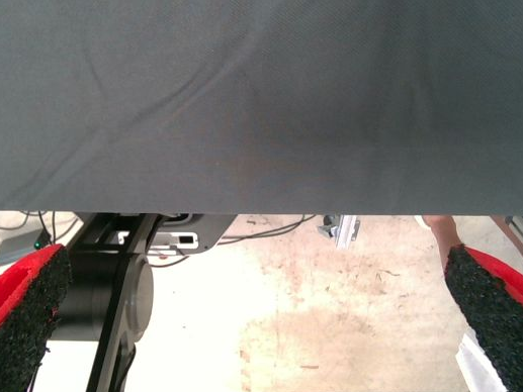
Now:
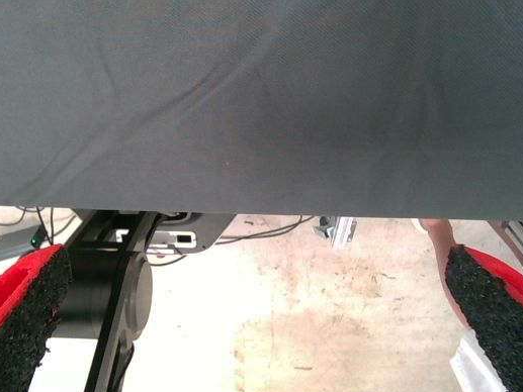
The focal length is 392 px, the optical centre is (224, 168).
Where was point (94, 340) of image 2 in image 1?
[95, 343]
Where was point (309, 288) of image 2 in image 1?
[313, 286]
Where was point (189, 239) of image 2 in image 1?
[191, 240]
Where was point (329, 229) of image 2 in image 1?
[333, 229]
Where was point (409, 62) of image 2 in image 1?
[396, 58]
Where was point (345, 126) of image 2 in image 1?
[334, 124]
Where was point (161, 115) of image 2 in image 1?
[149, 117]
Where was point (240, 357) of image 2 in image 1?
[246, 356]
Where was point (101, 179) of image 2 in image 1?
[92, 182]
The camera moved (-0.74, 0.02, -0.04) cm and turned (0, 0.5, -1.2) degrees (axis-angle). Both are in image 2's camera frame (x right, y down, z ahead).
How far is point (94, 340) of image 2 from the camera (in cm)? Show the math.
Match in image 1: (95, 343)
Lens distortion: small
With the camera's turn undone = (95, 343) rotated by (0, -0.5, 1.2) degrees = (88, 341)
Shift in x = 88 − 94 = -6 px, too small to triangulate
Depth ≈ 50.3 cm
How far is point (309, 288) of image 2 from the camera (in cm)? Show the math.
Match in image 1: (313, 286)
Lens distortion: small
With the camera's turn undone = (313, 286) rotated by (0, -0.5, 1.2) degrees = (307, 288)
Shift in x = 307 − 309 = -2 px, too small to triangulate
Depth ≈ 175.6 cm
